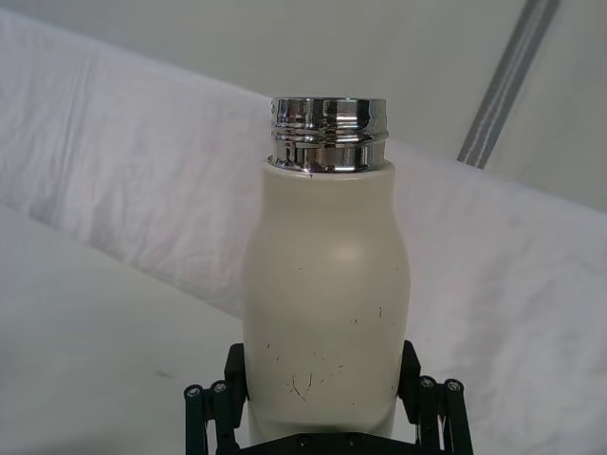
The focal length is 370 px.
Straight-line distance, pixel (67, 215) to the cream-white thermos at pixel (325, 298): 27.9 inches.
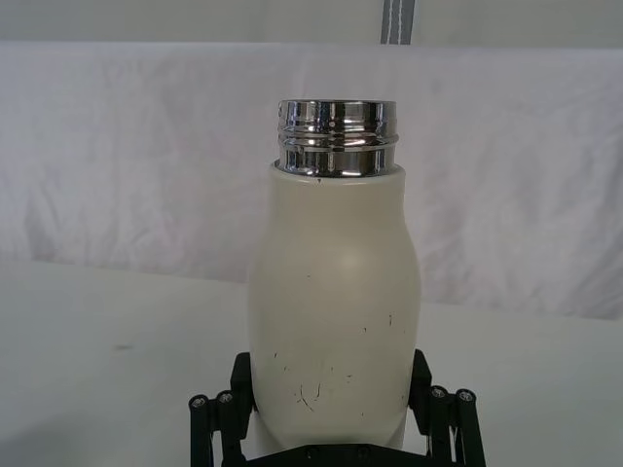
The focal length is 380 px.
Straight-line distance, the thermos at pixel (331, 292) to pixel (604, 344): 16.9 inches.
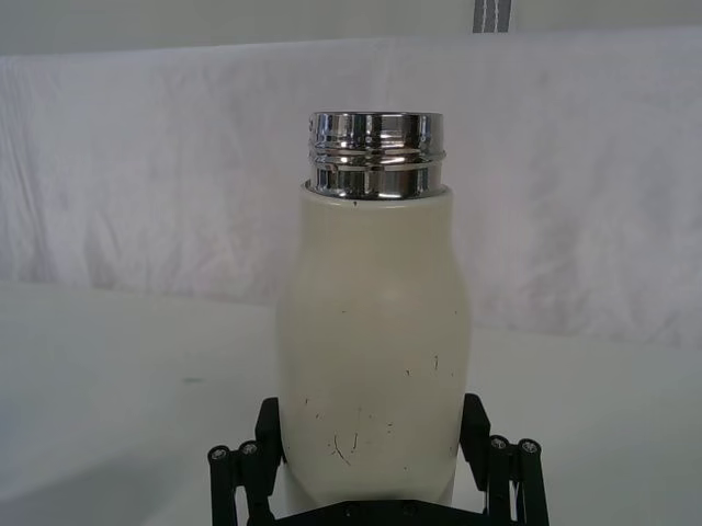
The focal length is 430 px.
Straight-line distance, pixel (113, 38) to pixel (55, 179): 13.0 inches.
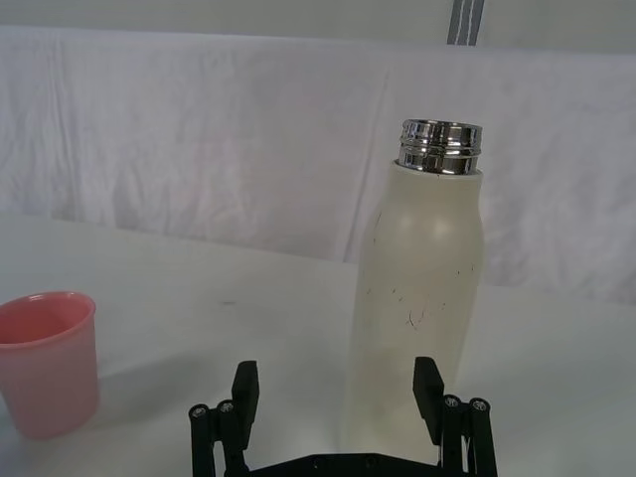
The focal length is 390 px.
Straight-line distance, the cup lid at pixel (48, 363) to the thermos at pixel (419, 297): 9.2 inches.
